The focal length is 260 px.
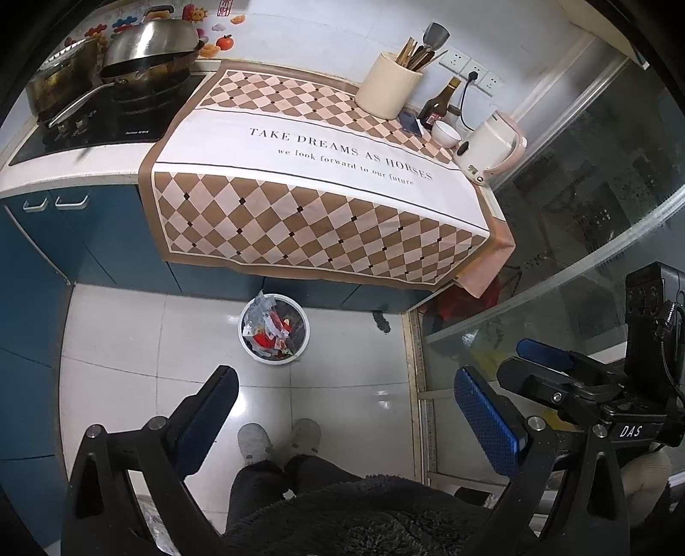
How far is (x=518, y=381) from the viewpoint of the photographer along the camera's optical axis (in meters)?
0.12

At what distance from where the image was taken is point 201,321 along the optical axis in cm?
101.9

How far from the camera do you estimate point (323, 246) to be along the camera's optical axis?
0.64 metres

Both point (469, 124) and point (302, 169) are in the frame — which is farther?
point (469, 124)

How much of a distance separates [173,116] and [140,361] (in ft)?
3.11

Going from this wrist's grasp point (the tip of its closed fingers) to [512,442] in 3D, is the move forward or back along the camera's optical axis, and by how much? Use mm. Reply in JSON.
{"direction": "back", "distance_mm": 69}

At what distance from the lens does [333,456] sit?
0.99m

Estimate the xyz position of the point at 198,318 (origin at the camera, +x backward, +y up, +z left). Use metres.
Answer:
(-1.017, -0.121, 0.638)

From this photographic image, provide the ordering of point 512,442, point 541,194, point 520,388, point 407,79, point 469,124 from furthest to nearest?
1. point 469,124
2. point 541,194
3. point 407,79
4. point 520,388
5. point 512,442

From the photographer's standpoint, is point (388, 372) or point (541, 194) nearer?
point (541, 194)

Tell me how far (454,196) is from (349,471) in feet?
3.79

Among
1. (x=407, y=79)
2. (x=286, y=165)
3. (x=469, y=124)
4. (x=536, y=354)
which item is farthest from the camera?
(x=469, y=124)

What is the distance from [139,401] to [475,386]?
1.22 meters

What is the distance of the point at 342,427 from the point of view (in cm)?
105.8

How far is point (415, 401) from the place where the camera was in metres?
1.22

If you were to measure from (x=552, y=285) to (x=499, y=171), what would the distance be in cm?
40.4

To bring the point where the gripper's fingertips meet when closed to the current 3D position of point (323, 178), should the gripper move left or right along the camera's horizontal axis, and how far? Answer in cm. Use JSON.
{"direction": "left", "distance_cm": 4.4}

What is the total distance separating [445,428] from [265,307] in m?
0.99

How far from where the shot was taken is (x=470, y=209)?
66.3 cm

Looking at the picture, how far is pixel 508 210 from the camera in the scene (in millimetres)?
844

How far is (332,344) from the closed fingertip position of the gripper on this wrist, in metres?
1.09

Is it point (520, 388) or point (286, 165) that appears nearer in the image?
point (520, 388)

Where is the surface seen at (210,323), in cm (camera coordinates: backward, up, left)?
(-102.9, -14.1, 58.4)

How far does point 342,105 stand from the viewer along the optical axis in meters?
0.67

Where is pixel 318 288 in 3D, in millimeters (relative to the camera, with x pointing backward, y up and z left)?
(-957, 9, 98)

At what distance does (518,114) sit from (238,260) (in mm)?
1076

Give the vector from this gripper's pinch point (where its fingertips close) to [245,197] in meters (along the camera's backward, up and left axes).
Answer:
(-0.343, 0.221, 0.199)
